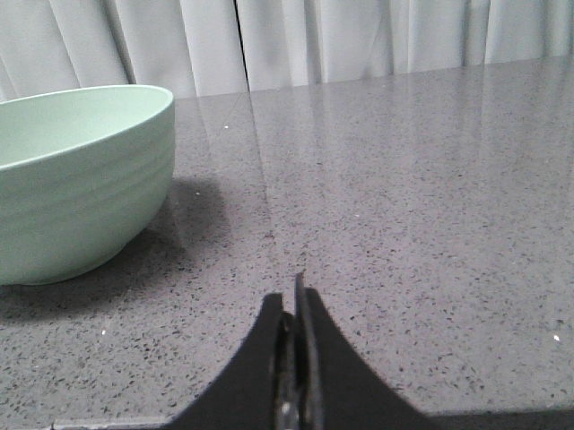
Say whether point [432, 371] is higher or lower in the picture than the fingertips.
lower
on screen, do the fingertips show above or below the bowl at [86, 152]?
below
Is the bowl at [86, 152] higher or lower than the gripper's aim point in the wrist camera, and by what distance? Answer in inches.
0.7 in up
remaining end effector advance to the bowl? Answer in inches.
4.8 in
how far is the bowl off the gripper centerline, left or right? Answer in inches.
4.0 in left
